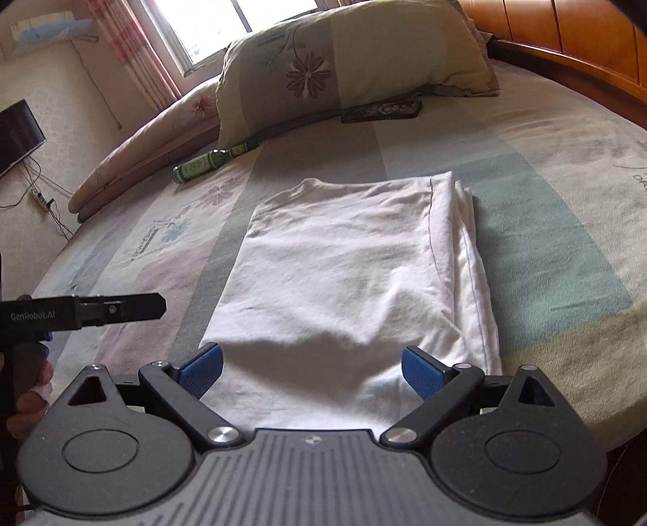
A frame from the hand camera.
1. What's the range from the camera to the point at (226, 389)? I need it in inches.
8.6 in.
2. Report the depth value at the point at (216, 195). I need it in inches.
21.7 in.
3. is the point at (486, 417) further away than 5 in from cam
Return a boolean.
False
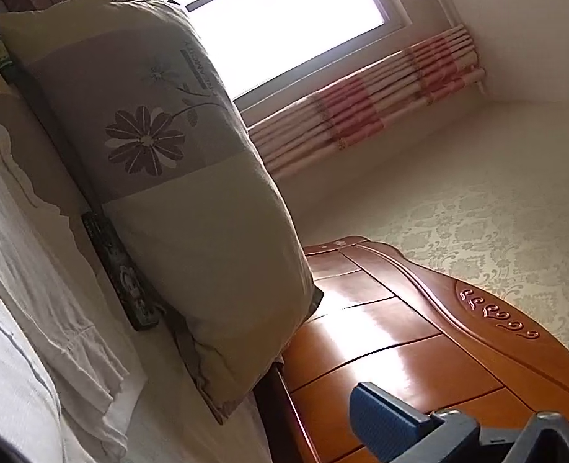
4. What's the range from the camera to the point at (532, 390)? I need it in inches.
30.9 in.
5. Report the depth value at the point at (245, 193). I need it in inches.
27.3 in.
6. is the point at (345, 154) further away than 56 in from cam
Return a boolean.
True
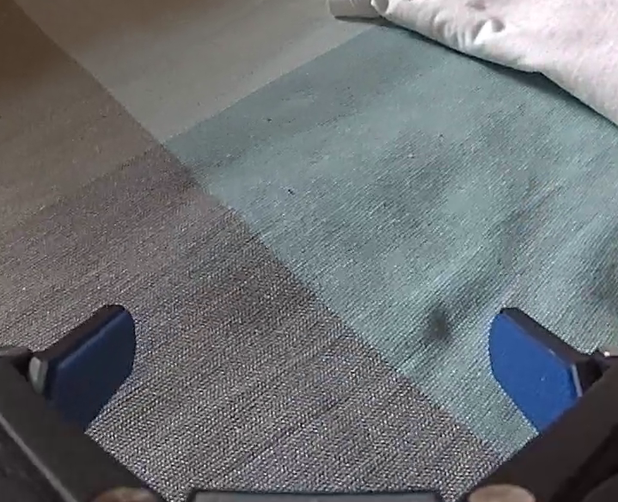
7. What's the range from the camera to the point at (423, 237)? I need it in inches.
9.4 in.
8. Report the depth value at the point at (547, 453). I need it in inches.
2.9 in.
9. is the point at (55, 251) further away than 20 in from cam
Return a boolean.
False
